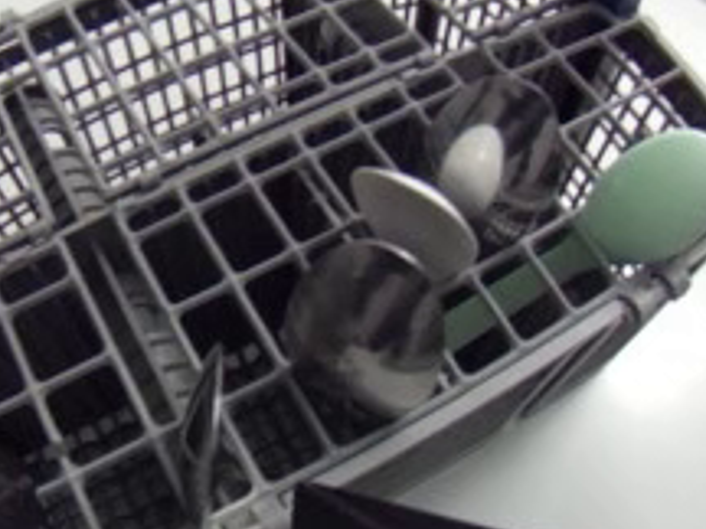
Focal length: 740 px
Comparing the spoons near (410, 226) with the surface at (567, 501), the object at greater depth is the surface at (567, 501).
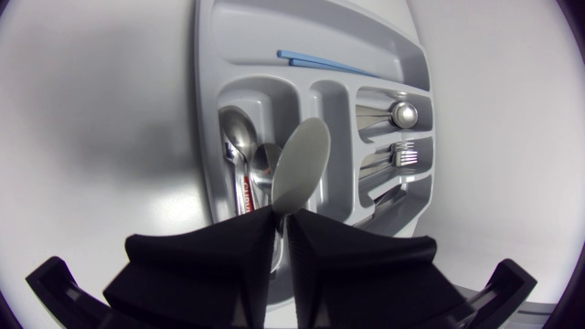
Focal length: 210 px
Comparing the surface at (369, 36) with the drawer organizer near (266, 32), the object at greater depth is the surface at (369, 36).
